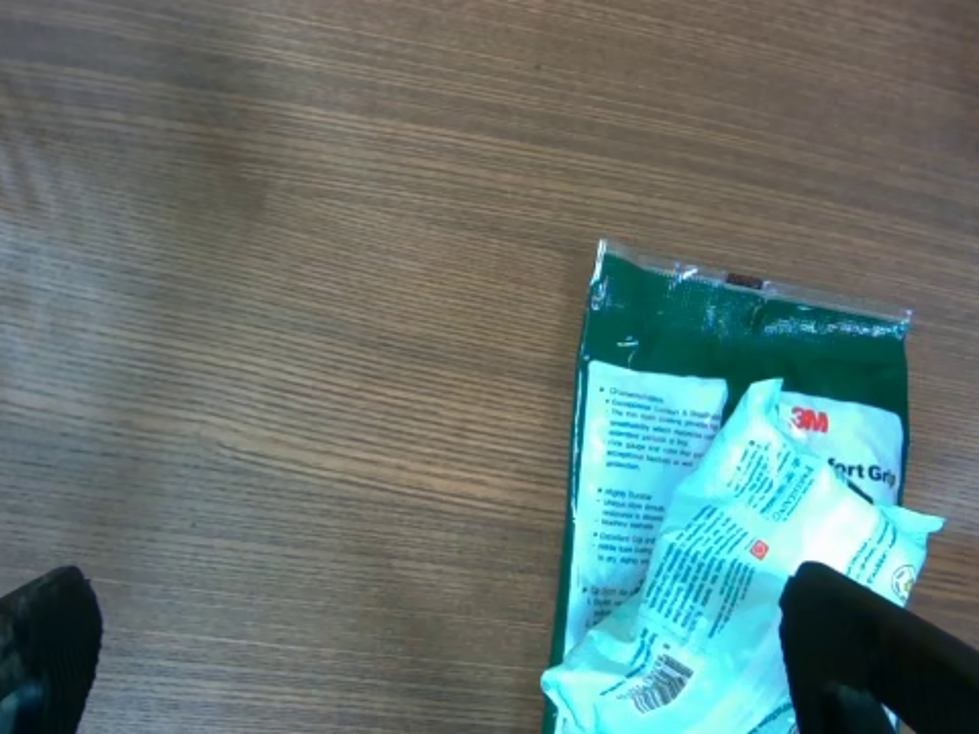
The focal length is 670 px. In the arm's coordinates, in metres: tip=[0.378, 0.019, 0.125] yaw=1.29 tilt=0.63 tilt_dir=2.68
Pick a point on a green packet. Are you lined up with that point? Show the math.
Green packet: at (694, 329)
Going straight down, the gripper lands at: (389, 530)
Error right in the picture ≈ 0.113 m
Error up in the picture ≈ 0.075 m
Picture right, in the arm's axes = (cos(yaw), sin(yaw)) = (cos(1.29), sin(1.29)) = (0.277, 0.961)
Picture up, in the arm's axes = (-sin(yaw), cos(yaw)) = (-0.961, 0.277)
Move = error right * picture right + error up * picture up = 0.113 * (0.277, 0.961) + 0.075 * (-0.961, 0.277) = (-0.041, 0.129) m
New position = tip + move = (0.378, 0.019) + (-0.041, 0.129) = (0.337, 0.148) m
Length of the move = sqrt((-0.041)^2 + 0.129^2) = 0.135 m
Lined up (within 0.02 m)? 0.135 >= 0.02, so no
